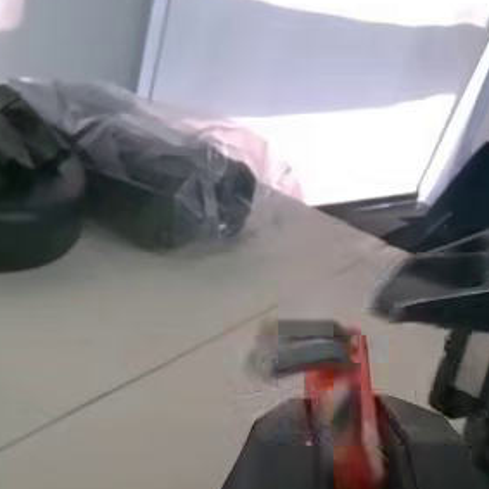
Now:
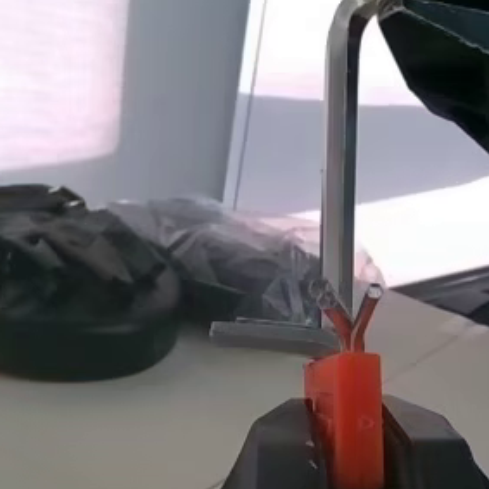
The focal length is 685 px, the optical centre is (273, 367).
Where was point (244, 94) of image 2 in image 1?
out of view
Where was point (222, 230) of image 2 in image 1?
[134, 121]
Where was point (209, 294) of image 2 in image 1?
[118, 189]
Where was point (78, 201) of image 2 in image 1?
out of view
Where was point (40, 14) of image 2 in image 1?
out of view
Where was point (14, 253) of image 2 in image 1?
out of view
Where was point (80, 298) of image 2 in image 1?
out of view
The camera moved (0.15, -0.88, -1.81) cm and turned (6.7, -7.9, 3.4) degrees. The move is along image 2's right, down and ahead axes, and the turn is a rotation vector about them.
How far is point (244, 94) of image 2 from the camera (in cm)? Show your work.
Match in image 1: out of view, so can't triangulate
Depth ≈ 109.5 cm
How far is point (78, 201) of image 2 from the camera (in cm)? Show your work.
Match in image 1: out of view, so can't triangulate
Depth ≈ 59.3 cm
